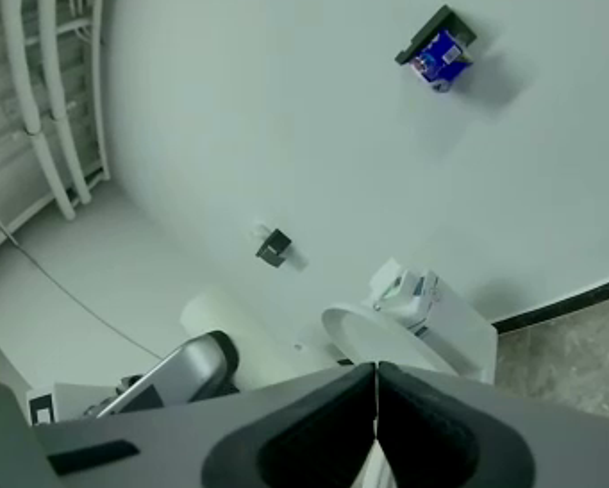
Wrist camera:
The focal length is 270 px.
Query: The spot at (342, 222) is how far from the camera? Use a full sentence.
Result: Along the camera's viewing axis, the spot at (342, 222) is 108.4 centimetres out.
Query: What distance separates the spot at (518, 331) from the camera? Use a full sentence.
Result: The distance between the lens and the spot at (518, 331) is 89.3 centimetres.
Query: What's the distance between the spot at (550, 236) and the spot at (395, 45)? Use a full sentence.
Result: The vector from the spot at (550, 236) to the spot at (395, 45) has a length of 74.5 centimetres.
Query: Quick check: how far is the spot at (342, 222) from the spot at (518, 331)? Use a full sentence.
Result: The segment joining the spot at (342, 222) and the spot at (518, 331) has a length of 90.8 centimetres.
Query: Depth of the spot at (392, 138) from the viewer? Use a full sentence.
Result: Measured from the camera, the spot at (392, 138) is 74.1 centimetres away.
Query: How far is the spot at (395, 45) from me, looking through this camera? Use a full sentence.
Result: The distance between the camera and the spot at (395, 45) comes out to 56.5 centimetres.
